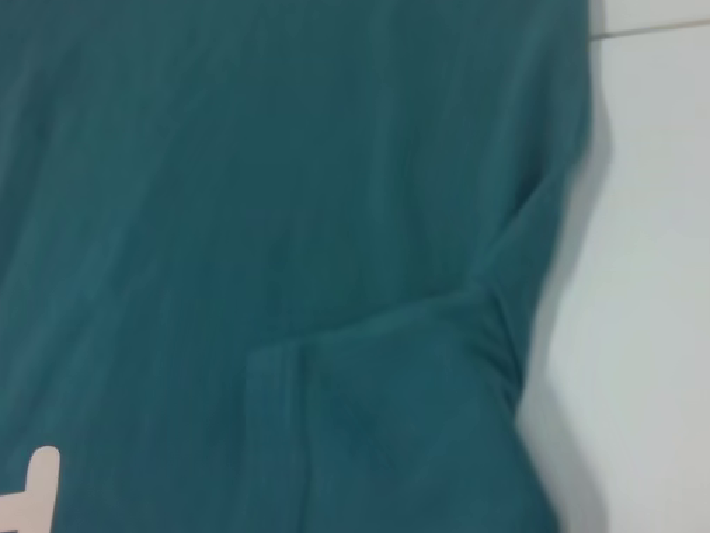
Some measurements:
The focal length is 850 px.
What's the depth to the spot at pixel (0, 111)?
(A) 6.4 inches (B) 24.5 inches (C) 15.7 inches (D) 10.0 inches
(C)
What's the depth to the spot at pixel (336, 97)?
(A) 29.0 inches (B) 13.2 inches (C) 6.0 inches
(B)
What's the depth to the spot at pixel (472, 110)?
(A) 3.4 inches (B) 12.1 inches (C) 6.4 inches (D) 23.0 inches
(B)
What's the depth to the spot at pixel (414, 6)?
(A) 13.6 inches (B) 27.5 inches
(A)
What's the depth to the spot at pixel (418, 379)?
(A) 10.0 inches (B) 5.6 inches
(A)
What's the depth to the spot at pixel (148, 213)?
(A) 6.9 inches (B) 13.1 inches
(B)
